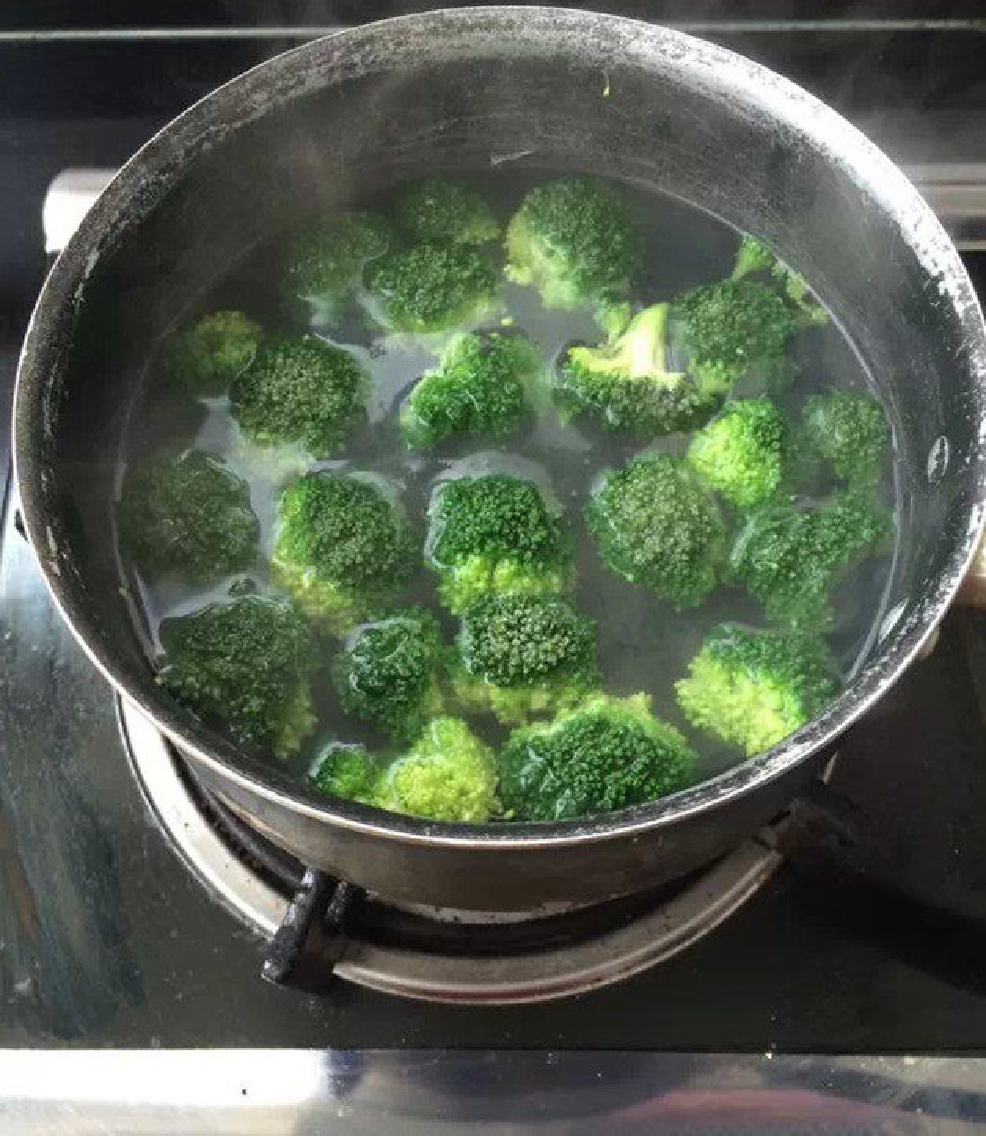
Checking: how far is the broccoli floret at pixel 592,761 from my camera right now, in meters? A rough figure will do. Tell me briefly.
It's 0.41 meters away.
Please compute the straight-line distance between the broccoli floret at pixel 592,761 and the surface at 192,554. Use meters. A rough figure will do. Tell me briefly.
They're about 0.11 meters apart.
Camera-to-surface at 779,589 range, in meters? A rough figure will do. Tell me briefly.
0.44 meters or so.
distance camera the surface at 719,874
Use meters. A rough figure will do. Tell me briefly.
The surface at 719,874 sits about 0.45 meters away.
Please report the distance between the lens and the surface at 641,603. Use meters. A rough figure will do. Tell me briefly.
Looks like 0.45 meters.
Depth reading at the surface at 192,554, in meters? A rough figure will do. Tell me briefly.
The surface at 192,554 sits about 0.44 meters away.
